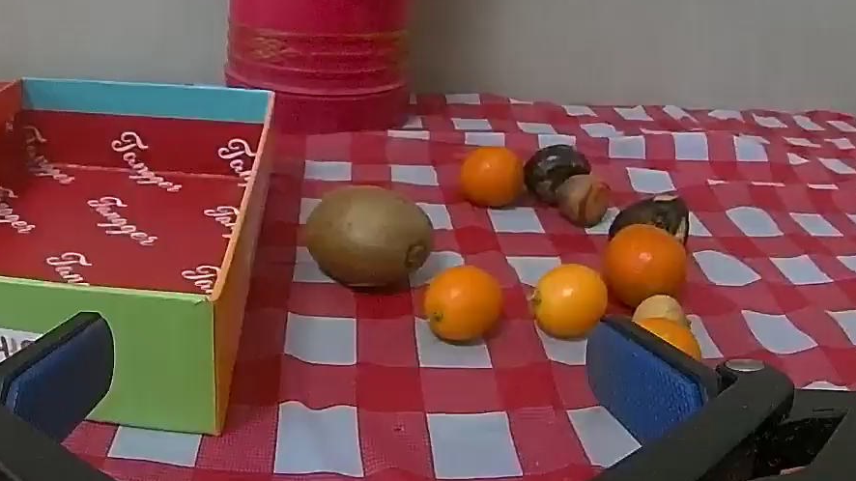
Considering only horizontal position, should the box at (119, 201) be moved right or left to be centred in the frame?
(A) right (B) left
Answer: A
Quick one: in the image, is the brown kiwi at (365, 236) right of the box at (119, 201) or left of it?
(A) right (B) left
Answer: A
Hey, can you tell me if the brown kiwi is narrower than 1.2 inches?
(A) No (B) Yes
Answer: A
